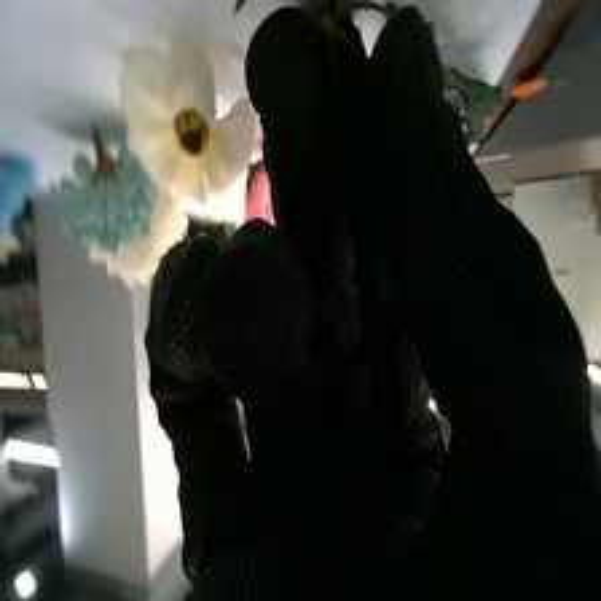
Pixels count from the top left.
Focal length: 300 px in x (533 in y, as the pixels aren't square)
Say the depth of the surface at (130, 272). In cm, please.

21.2 centimetres

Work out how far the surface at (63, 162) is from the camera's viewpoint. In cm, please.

17.6 centimetres

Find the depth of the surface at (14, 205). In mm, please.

173 millimetres

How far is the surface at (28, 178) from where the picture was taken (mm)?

177 millimetres

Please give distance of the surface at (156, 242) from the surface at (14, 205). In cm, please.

7.5 centimetres

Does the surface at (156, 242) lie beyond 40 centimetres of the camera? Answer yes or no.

No

